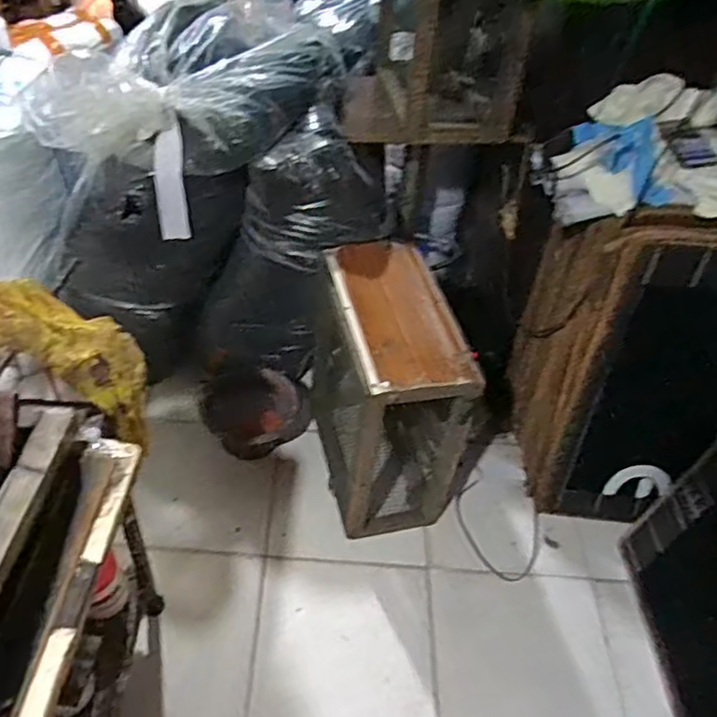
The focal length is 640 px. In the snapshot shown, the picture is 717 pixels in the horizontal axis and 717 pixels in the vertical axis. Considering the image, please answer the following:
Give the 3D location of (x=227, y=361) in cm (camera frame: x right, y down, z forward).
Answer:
(-38.6, 0.6, 184.0)

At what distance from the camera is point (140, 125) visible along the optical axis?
4.668ft

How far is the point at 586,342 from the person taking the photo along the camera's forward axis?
150.6 centimetres

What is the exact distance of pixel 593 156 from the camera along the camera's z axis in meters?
1.372

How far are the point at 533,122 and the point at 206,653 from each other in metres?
1.420

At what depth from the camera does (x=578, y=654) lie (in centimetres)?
148.0

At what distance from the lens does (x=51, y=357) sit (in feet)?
3.020

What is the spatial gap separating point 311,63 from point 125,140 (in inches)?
18.51

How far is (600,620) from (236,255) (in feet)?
4.196

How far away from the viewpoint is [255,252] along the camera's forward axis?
1659mm

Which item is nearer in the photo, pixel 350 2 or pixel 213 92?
pixel 213 92

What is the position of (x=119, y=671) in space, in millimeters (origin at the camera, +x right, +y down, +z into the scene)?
(-456, 596, 1194)

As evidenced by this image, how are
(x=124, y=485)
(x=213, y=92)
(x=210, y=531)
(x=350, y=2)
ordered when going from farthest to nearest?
(x=350, y=2), (x=210, y=531), (x=213, y=92), (x=124, y=485)

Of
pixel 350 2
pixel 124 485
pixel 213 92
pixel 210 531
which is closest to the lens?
pixel 124 485

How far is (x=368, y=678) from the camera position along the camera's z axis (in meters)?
1.440

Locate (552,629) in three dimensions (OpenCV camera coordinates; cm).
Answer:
(44.1, 62.1, 150.3)

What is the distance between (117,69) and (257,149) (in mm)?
422

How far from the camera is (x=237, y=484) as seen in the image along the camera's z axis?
1699mm

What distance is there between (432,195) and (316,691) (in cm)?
150.7

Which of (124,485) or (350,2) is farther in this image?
(350,2)

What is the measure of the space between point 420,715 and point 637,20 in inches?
55.88

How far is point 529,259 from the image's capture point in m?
1.815
